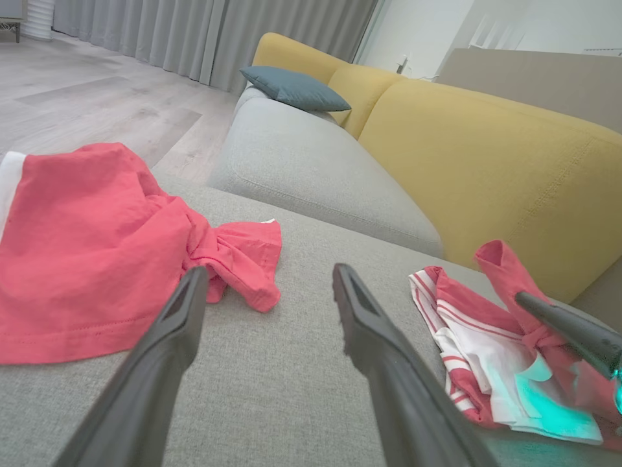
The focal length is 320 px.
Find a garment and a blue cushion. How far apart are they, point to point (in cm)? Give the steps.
Garment: pixel (85, 245), depth ≈ 22.9 cm
Blue cushion: pixel (292, 88), depth ≈ 157.9 cm
Offset across the image ≈ 83.9 cm
Depth offset = 157.9 - 22.9 = 135.0 cm
Total distance = √(offset across the image² + depth offset²) = √(83.9² + 135.0²) = 158.9 cm
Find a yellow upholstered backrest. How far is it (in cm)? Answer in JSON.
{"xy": [517, 174], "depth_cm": 64.9}
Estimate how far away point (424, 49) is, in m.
1.85
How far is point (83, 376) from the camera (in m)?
0.18
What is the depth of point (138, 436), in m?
0.06
